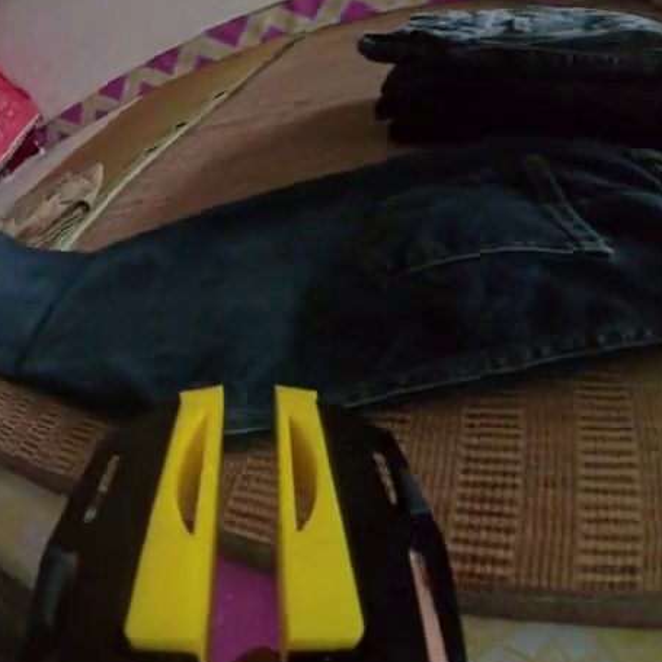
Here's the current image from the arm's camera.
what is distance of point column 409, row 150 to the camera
It's about 0.575 metres away.
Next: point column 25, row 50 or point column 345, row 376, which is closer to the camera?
Point column 345, row 376 sits closer.
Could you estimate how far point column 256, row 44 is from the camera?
Point column 256, row 44 sits about 2.095 metres away.
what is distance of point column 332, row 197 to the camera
Maybe 0.509 metres.
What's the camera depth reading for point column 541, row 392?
Roughly 0.293 metres.
